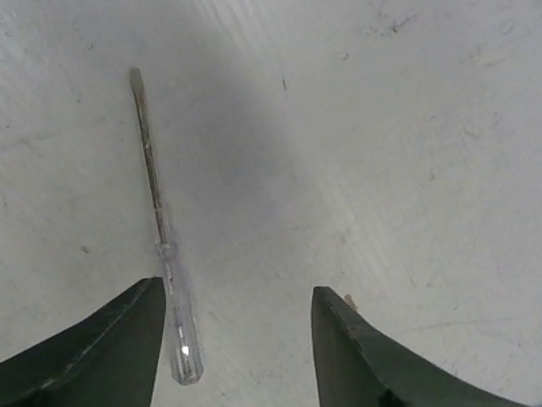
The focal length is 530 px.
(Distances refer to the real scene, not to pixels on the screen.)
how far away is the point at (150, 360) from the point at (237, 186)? 94 millimeters
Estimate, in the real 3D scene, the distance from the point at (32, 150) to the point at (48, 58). 33 millimeters
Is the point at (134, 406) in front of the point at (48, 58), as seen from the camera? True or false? True
